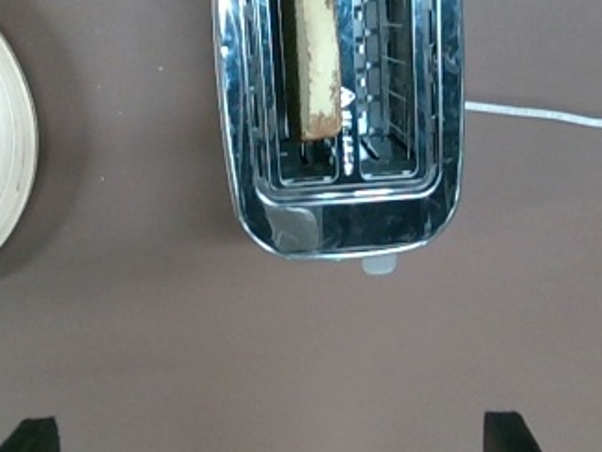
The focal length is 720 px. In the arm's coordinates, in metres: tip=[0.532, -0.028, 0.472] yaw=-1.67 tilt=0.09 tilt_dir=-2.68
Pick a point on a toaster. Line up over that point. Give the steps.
Toaster: pixel (336, 89)
Going straight down, the gripper lands at: (278, 171)
Error right in the picture ~ 0.034 m
Error up in the picture ~ 0.055 m
Picture right, in the arm's axes = (cos(yaw), sin(yaw)) = (cos(-1.67), sin(-1.67)) = (-0.099, -0.995)
Picture up, in the arm's axes = (-sin(yaw), cos(yaw)) = (0.995, -0.099)
Move = error right * picture right + error up * picture up = 0.034 * (-0.099, -0.995) + 0.055 * (0.995, -0.099) = (0.051, -0.039) m
Target = tip + move = (0.532, -0.028) + (0.051, -0.039) = (0.583, -0.067) m
Distance to move = sqrt(0.051**2 + (-0.039)**2) = 0.064 m
Lined up already (within 0.02 m)? 0.064 >= 0.02, so no
